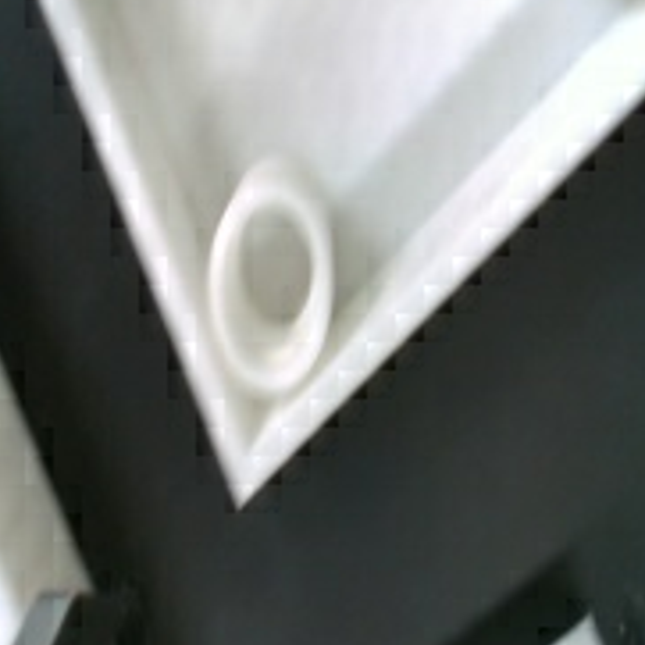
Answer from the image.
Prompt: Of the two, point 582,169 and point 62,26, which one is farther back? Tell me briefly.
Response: Point 582,169, I'd say.

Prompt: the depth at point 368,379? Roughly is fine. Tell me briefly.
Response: Roughly 184 millimeters.

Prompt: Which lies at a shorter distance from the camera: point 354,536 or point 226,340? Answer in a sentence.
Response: Point 226,340 is the nearer one.

